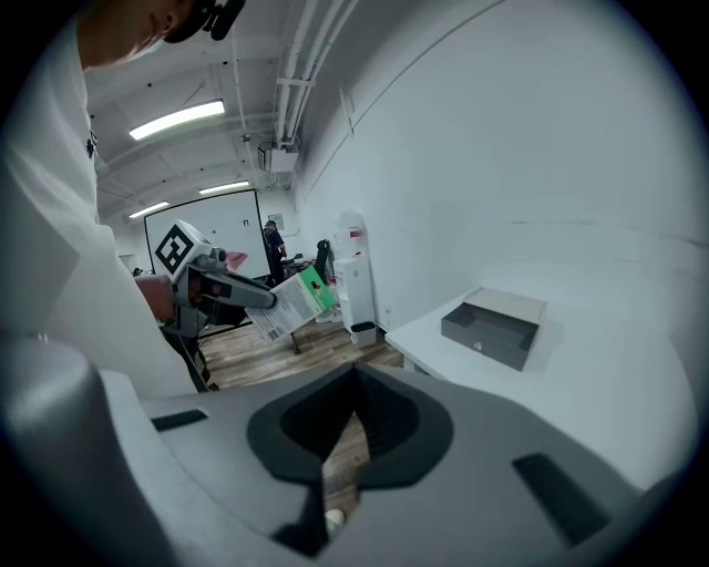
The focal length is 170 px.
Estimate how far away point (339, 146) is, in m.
1.606
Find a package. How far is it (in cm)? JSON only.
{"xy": [291, 303], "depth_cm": 24.3}
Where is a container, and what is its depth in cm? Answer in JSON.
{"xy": [493, 327], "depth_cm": 40.0}
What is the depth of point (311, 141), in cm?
231.8
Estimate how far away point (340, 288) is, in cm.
171.9
